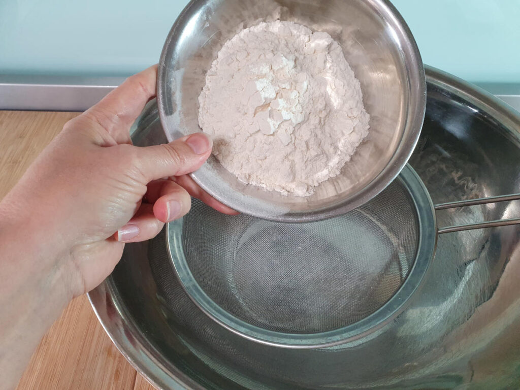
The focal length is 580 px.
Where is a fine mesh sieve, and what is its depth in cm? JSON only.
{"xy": [305, 267], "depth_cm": 46.9}
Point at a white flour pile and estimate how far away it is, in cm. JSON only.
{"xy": [283, 108], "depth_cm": 37.9}
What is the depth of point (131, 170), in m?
0.36
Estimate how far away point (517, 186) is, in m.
0.44
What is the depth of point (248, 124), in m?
0.38
